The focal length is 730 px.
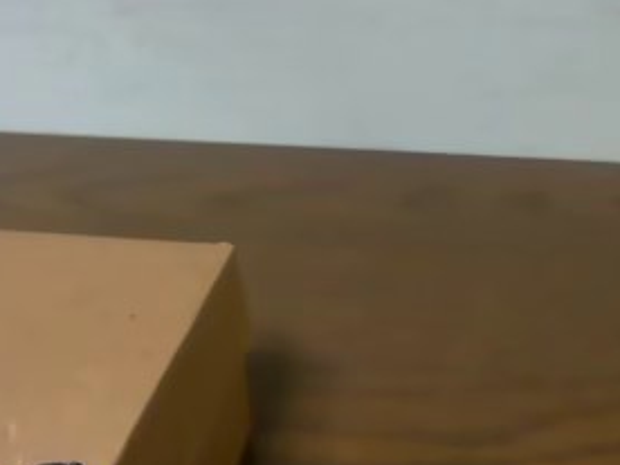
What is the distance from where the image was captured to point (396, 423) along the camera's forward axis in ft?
1.114

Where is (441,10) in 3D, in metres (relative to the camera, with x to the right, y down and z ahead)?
(0.102, -0.170, 0.554)

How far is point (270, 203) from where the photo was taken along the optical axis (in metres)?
0.540

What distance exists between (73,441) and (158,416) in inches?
1.02

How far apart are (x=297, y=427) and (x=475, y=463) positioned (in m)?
0.084

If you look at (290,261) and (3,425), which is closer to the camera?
(3,425)

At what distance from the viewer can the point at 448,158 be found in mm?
604

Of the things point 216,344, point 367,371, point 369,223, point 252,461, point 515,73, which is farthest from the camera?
point 515,73

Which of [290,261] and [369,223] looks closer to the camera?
[290,261]

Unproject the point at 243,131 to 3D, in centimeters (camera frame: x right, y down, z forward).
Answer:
(-5.1, -8.4, 62.8)

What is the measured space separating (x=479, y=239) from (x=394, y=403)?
173 mm

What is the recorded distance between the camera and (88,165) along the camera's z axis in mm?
599

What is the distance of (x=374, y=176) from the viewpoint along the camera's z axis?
57.5 cm

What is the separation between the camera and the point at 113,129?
64.6cm

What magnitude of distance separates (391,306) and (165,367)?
0.220 m

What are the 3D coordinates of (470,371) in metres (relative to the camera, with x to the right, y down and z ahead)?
(0.084, 0.072, 0.369)

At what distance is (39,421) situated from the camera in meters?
0.203

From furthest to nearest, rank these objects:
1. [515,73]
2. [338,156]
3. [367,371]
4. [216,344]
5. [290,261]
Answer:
[338,156] > [515,73] > [290,261] > [367,371] > [216,344]

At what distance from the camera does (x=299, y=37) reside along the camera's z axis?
58.2 centimetres

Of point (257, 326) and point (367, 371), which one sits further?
point (257, 326)

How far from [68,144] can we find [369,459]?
0.417m

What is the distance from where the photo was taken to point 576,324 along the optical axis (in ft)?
1.308

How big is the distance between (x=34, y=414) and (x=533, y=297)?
30.2cm
